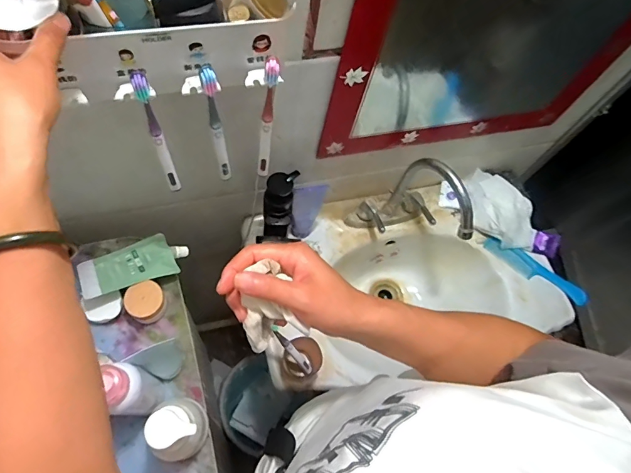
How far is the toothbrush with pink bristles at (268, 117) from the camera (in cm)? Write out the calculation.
Endpoints: (274, 56), (265, 176)
Physical size ≈ 13.8 cm
Size in the image = √((274 − 265)² + (176 − 56)²) = 120 px
Focal length ≈ 400 px
Depth = focal length × physical size ÷ size in the image = 400 × 13.8 ÷ 120 = 46.0 cm
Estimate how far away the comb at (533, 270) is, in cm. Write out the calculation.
Endpoints: (486, 238), (585, 305)
Physical size ≈ 24.9 cm
Size in the image = √((585 − 486)² + (305 − 238)²) = 120 px
Depth = focal length × physical size ÷ size in the image = 400 × 24.9 ÷ 120 = 83.0 cm
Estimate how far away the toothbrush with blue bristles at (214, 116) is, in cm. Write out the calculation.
Endpoints: (205, 63), (229, 178)
Physical size ≈ 13.2 cm
Size in the image = √((229 − 205)² + (178 − 63)²) = 117 px
Depth = focal length × physical size ÷ size in the image = 400 × 13.2 ÷ 117 = 45.1 cm
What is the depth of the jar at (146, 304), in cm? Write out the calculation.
Endpoints: (145, 281), (145, 324)
Physical size ≈ 6.4 cm
Size in the image = 324 − 281 = 43 px
Depth = focal length × physical size ÷ size in the image = 400 × 6.4 ÷ 43 = 59.5 cm
